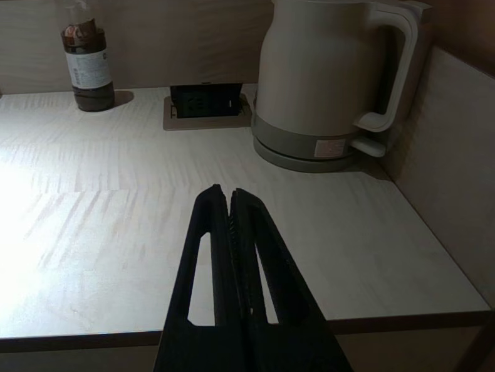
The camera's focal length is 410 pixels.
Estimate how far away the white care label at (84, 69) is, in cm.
63.7
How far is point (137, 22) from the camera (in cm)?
66.1
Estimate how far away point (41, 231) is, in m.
0.421
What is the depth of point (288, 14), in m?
0.419
